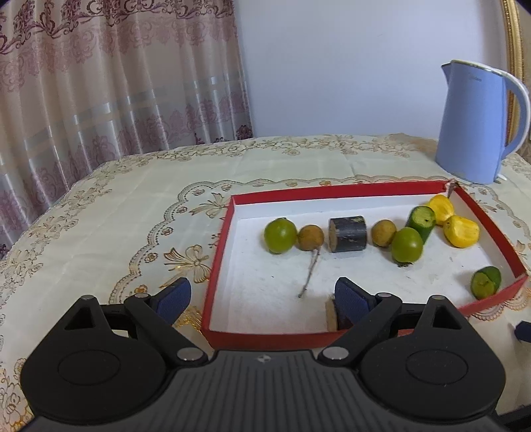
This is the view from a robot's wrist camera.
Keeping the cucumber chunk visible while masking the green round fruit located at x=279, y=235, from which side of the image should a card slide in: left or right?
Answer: left
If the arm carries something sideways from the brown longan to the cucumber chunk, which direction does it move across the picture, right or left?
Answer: right
